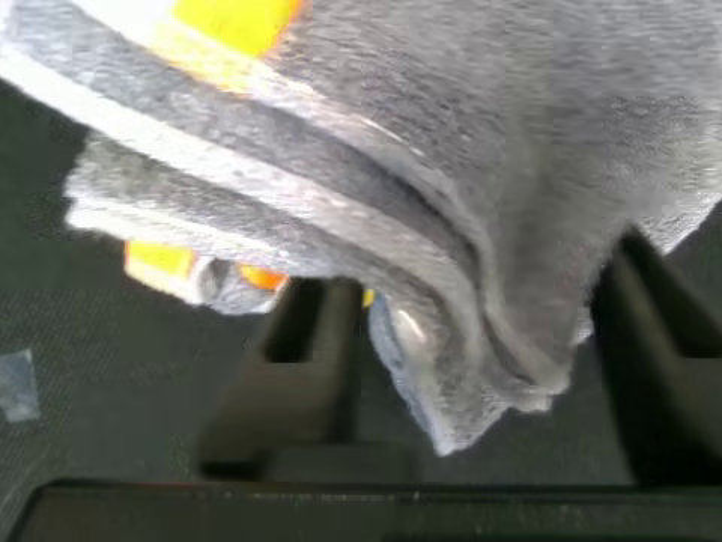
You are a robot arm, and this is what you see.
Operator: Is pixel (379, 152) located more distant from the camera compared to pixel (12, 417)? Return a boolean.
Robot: False
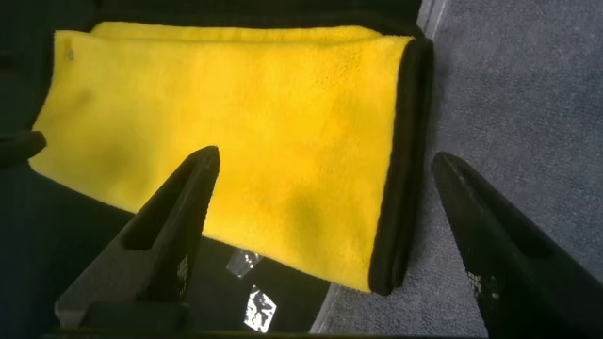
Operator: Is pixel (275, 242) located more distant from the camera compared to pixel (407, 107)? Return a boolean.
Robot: True
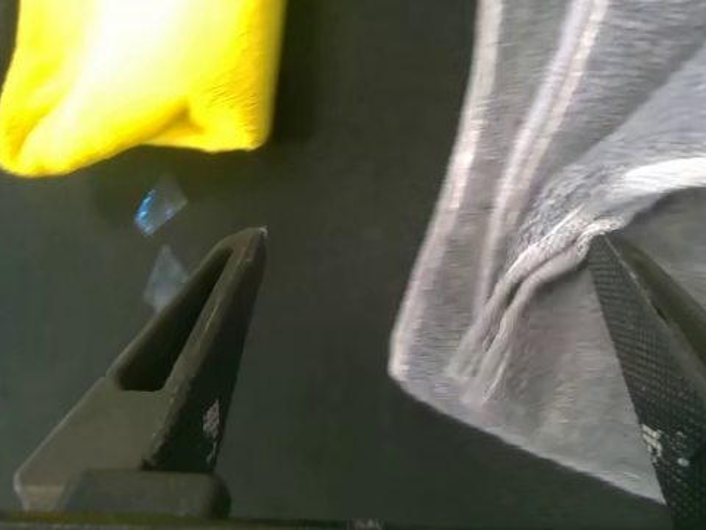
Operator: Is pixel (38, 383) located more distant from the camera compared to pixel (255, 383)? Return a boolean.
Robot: True
